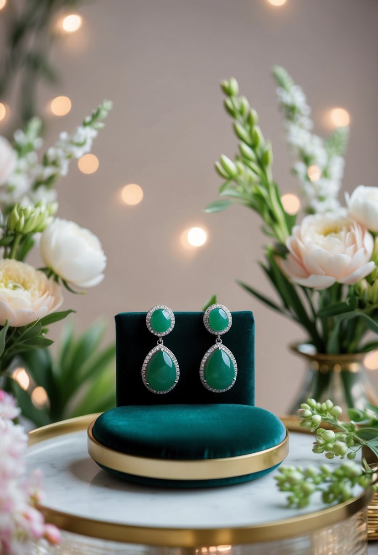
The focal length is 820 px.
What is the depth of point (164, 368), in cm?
46.4
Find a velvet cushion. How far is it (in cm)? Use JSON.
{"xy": [189, 431], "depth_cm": 42.3}
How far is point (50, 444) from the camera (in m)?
0.48
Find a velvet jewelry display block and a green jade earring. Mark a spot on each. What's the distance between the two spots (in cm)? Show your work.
Velvet jewelry display block: pixel (186, 356), depth ≈ 47.8 cm
Green jade earring: pixel (218, 354), depth ≈ 46.9 cm
Gap across the image ≈ 1.9 cm
Depth gap = 47.8 − 46.9 = 0.9 cm
Straight-line distance = √(gap across the image² + depth gap²) = √(1.9² + 0.9²) = 2.1 cm
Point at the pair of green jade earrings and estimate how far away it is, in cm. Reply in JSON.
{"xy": [210, 362], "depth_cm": 46.9}
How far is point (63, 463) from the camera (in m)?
0.46
